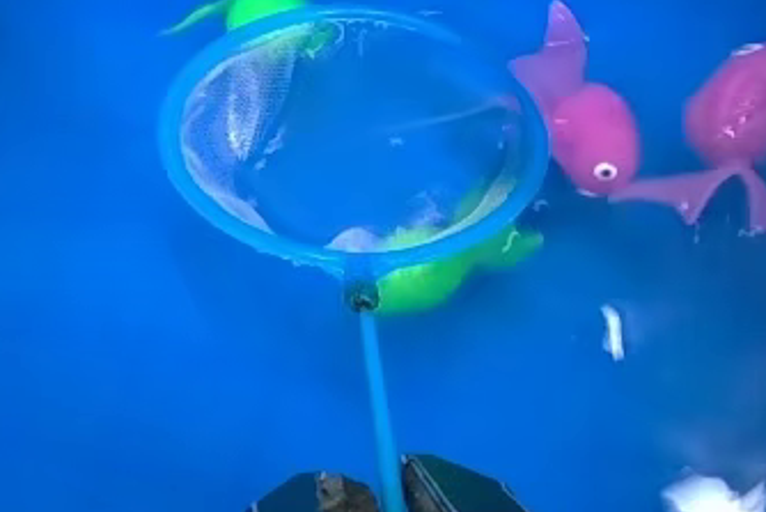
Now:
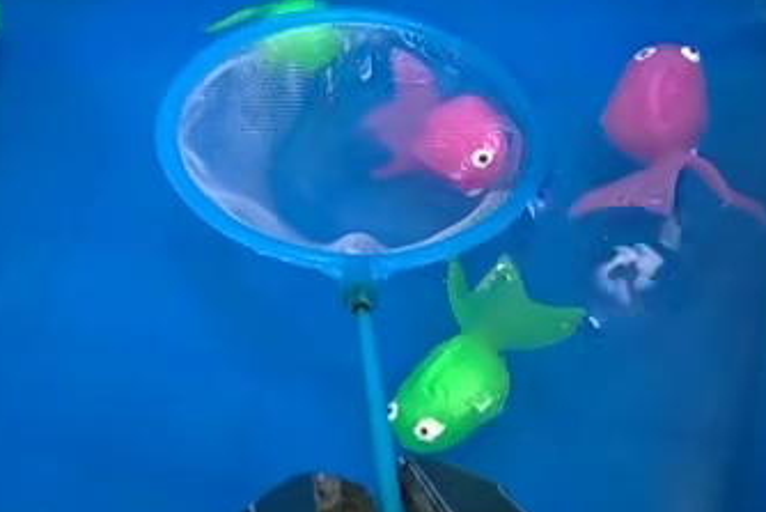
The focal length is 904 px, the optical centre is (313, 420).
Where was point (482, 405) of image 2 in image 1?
moved
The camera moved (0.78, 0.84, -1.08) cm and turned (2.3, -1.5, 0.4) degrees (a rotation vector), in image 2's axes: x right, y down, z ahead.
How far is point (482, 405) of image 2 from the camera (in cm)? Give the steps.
Match in image 1: it moved, so can't triangulate
Depth ≈ 16.8 cm
